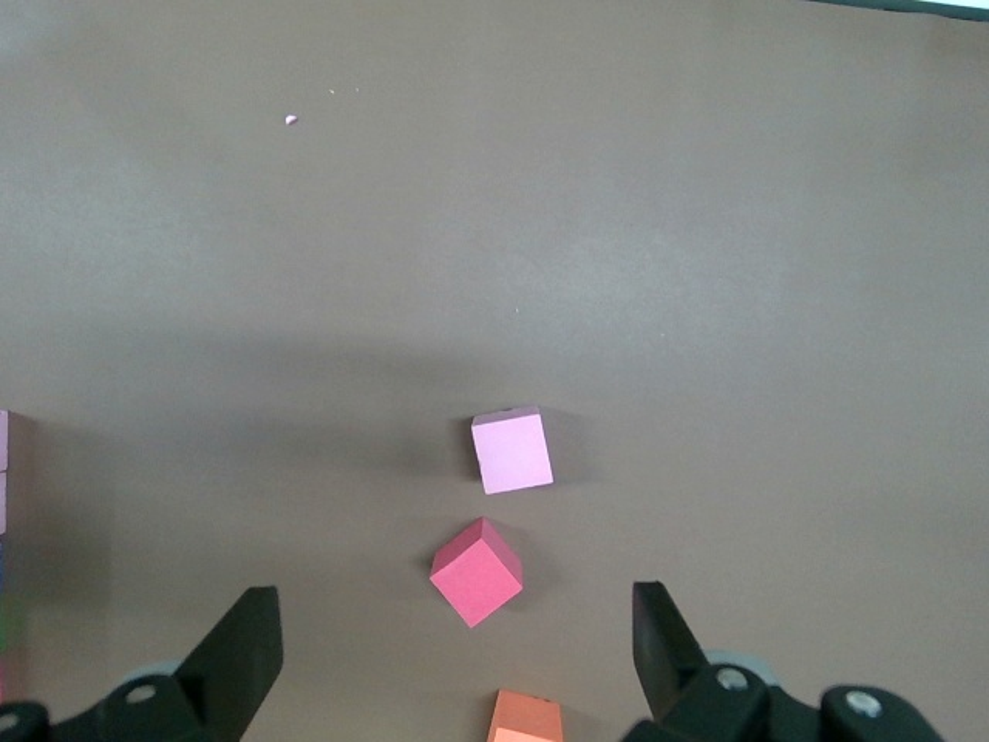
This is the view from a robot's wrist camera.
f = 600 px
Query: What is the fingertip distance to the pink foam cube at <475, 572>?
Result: It measures 37.1 centimeters.
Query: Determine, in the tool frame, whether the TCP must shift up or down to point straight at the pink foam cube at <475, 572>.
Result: You'd move down.
